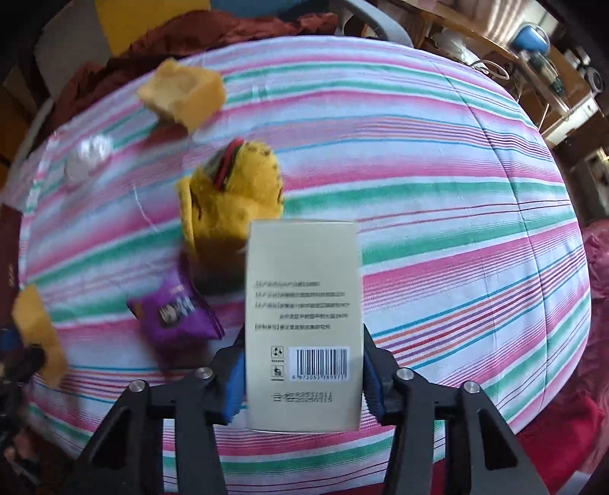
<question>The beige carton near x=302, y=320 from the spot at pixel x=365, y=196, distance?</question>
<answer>0.111 m.</answer>
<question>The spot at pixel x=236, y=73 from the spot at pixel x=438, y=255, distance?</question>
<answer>0.279 m.</answer>
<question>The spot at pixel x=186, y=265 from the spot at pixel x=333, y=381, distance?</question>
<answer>0.106 m.</answer>
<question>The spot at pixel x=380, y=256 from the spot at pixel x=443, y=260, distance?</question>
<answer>0.053 m.</answer>
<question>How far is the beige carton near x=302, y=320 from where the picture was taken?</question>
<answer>0.094 m.</answer>
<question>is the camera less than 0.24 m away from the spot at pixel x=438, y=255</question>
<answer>Yes.</answer>
